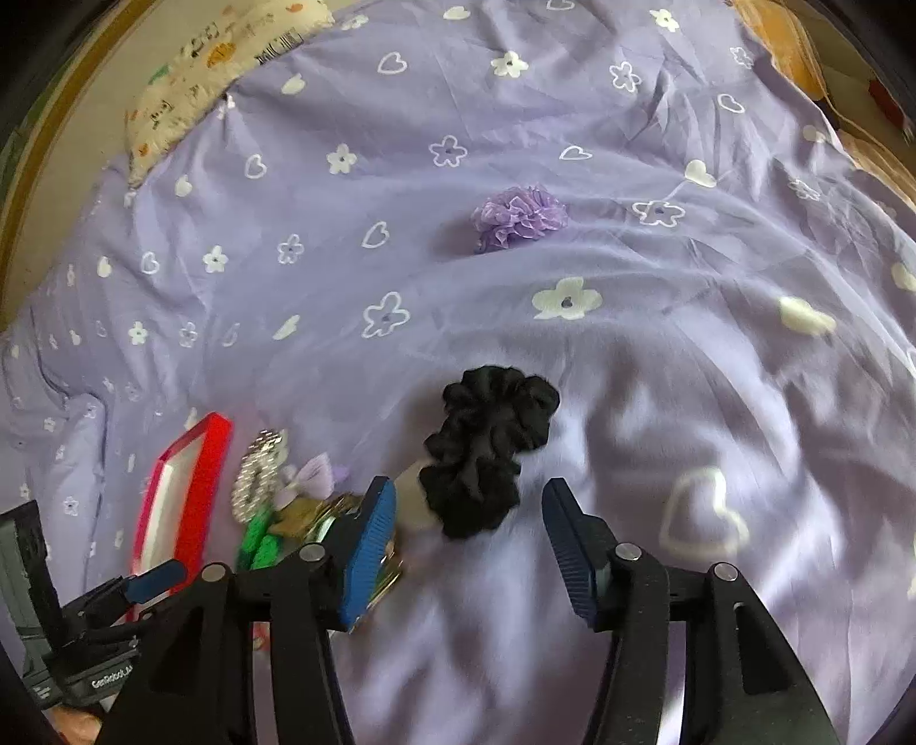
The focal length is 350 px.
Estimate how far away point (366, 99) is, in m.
0.308
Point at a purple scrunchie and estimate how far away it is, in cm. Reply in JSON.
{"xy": [521, 215], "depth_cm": 24.3}
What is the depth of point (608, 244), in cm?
22.3
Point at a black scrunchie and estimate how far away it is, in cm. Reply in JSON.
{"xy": [487, 447], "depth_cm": 15.2}
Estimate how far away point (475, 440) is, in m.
0.158
